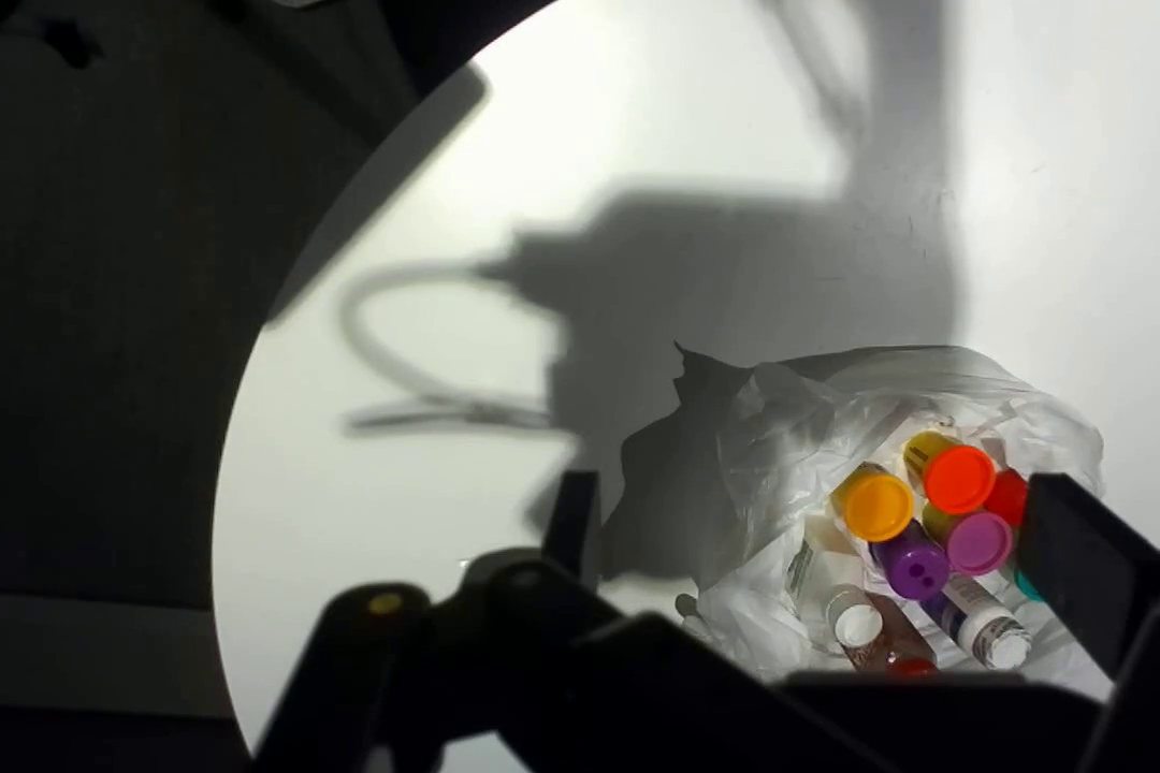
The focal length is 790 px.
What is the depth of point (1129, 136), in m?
0.557
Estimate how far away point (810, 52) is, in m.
0.514
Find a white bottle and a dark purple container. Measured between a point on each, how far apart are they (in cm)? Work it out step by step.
White bottle: pixel (965, 608), depth ≈ 61.6 cm
Dark purple container: pixel (912, 559), depth ≈ 59.5 cm
Gap in the image plane ≈ 6.4 cm
Depth gap = 61.6 - 59.5 = 2.1 cm
Distance = √(gap in the image plane² + depth gap²) = √(6.4² + 2.1²) = 6.7 cm
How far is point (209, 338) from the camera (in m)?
1.330
